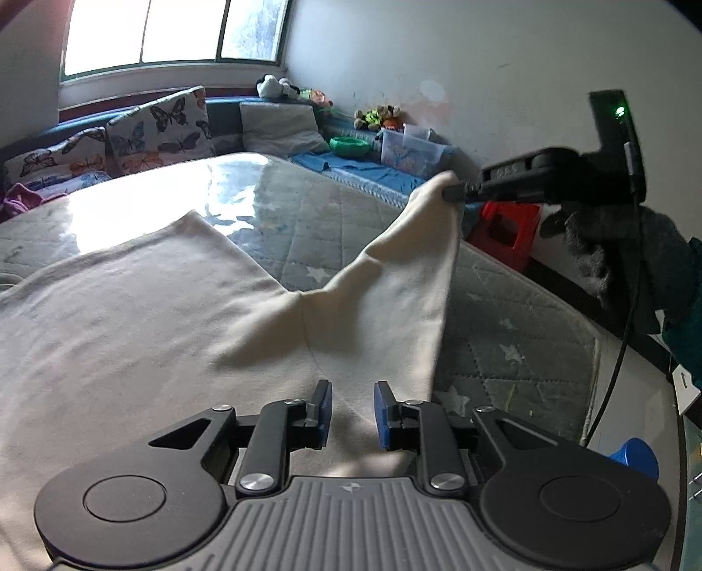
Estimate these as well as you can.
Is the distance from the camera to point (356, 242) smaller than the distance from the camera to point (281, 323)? no
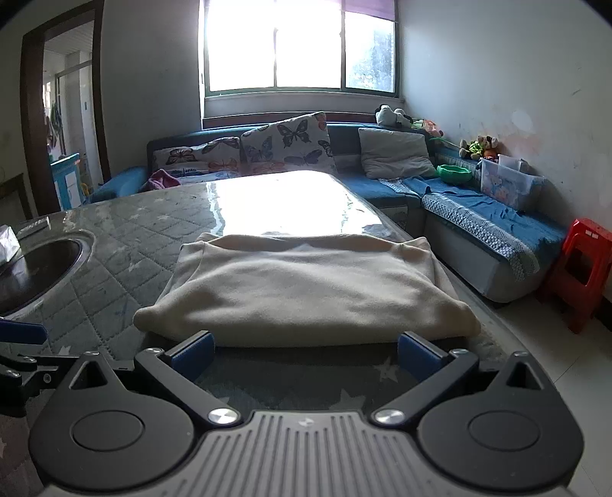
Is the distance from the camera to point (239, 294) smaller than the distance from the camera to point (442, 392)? no
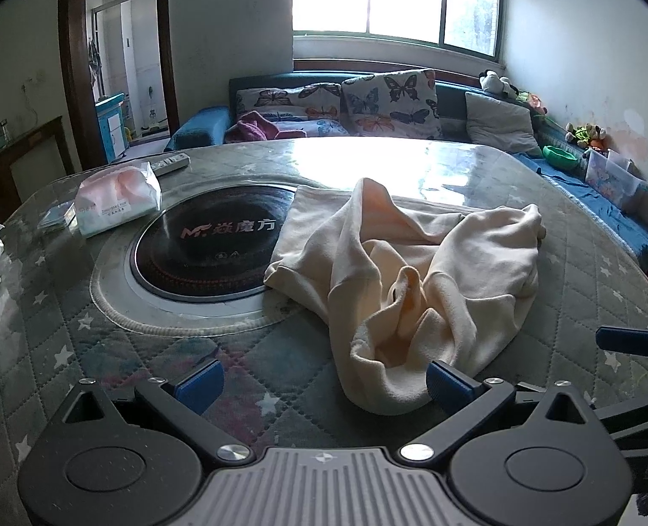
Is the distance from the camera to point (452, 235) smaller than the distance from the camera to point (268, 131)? yes
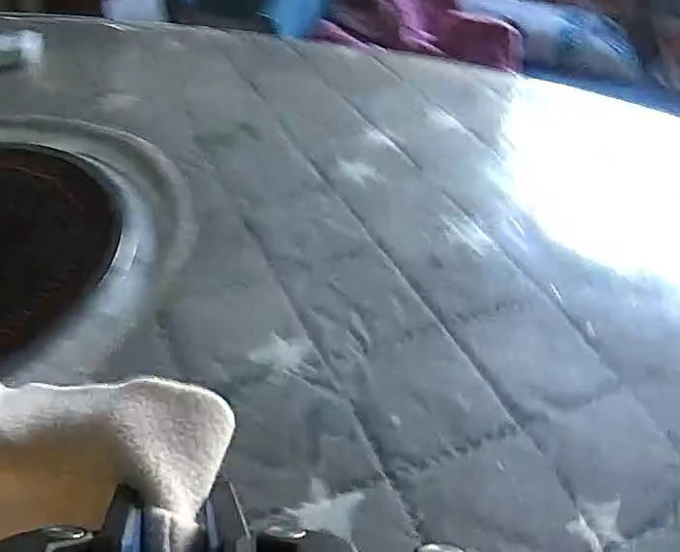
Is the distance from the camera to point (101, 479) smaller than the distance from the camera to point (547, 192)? yes
